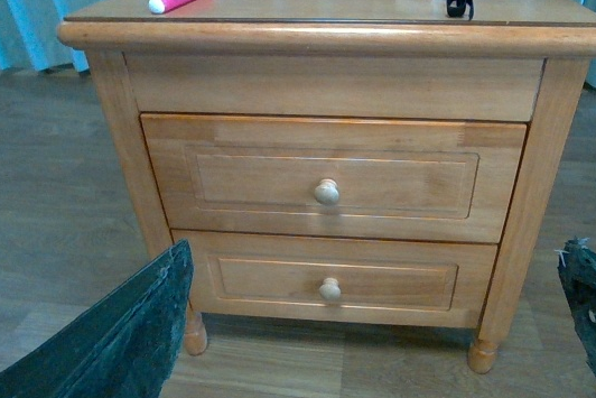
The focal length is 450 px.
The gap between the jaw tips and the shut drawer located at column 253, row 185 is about three hundred eighty-one millimetres.
